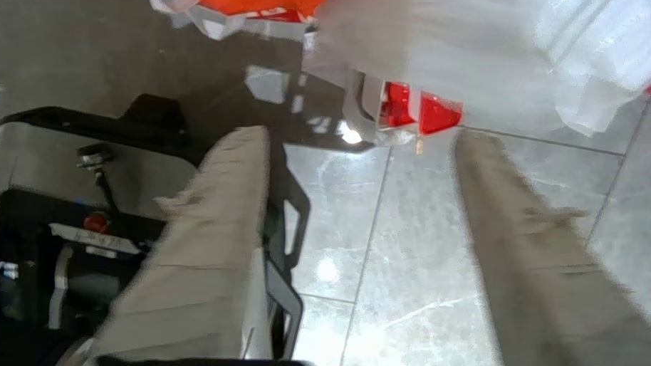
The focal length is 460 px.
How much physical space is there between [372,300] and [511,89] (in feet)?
1.642

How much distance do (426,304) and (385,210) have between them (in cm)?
22.3

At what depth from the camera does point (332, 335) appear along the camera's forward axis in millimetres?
972

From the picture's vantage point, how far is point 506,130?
77.8 cm

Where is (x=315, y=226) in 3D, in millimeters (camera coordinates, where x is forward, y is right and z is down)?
(878, -21, 83)

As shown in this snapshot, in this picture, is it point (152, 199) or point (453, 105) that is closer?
point (152, 199)

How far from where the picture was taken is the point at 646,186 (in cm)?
80.3

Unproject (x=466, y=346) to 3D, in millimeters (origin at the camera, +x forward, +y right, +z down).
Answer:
(959, 289, 337)

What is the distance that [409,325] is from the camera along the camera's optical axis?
0.949m

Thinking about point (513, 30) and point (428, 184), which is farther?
point (428, 184)

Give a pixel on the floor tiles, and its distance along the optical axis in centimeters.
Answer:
(407, 295), 92.2 centimeters

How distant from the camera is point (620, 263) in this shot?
86.2 cm

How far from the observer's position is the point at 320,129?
80.5 centimetres

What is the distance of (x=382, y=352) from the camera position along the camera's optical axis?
3.213 feet

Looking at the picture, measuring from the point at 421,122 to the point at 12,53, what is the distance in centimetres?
71.5

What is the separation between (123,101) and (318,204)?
39.7cm

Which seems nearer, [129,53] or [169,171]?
[169,171]

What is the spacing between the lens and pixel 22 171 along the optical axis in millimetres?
623
